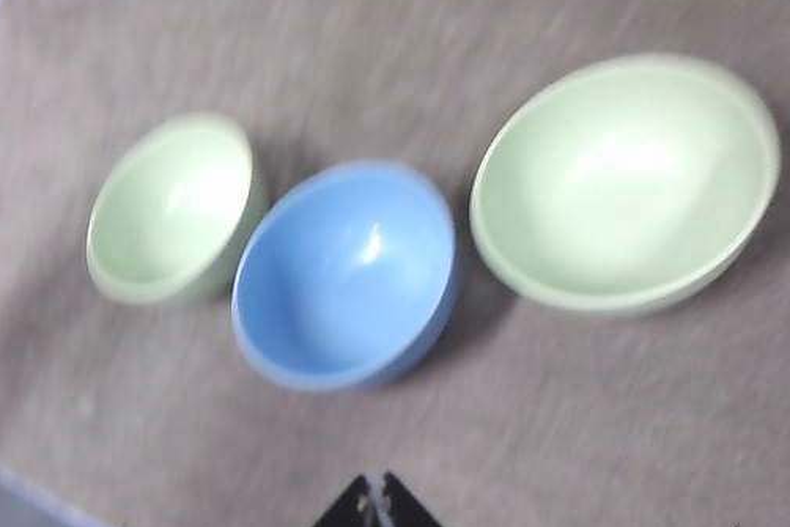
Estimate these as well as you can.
Is the blue bowl at [343, 272] on the gripper's line, within 3 centimetres? Answer yes or no. -> no
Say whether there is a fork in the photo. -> No, there isn't.
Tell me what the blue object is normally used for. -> Holding food.
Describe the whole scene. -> Three empty bowls, two pale green and one blue, sit on a greyish-brown cloth-like surface. The blue bowl is between the two green ones, and the dark tips of a gripper show at the bottom edge. The picture is somewhat blurry.
how much the gripper must go left-right, up-down and front-back for touching the green bowl at [625, 181] in cm? -> right: 13.7, then up: 2.1, then forward: 28.1
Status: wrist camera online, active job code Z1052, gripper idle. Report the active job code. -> The active job code is Z1052.
